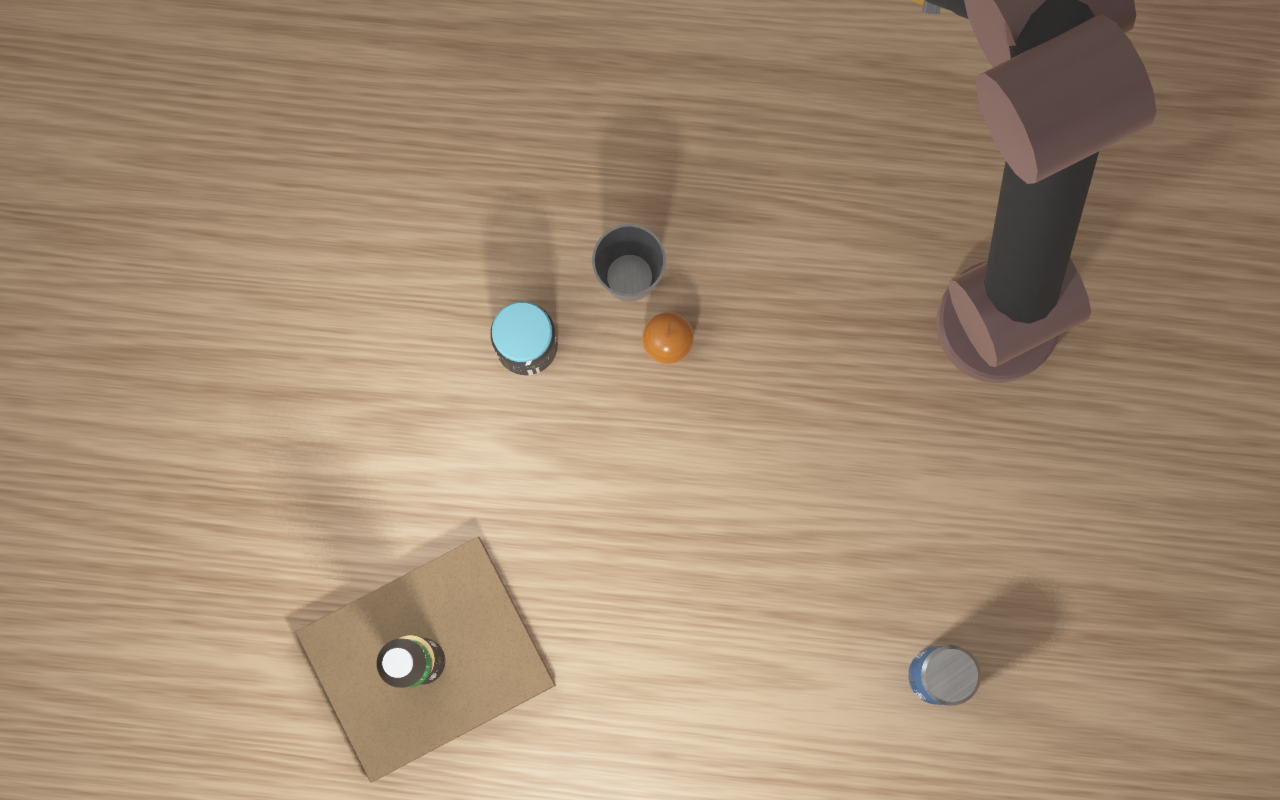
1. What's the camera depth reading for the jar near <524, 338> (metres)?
2.36 m
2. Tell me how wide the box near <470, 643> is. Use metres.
0.24 m
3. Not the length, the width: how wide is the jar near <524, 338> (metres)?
0.07 m
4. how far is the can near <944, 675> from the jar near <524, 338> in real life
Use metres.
0.60 m
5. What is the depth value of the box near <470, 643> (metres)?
2.38 m
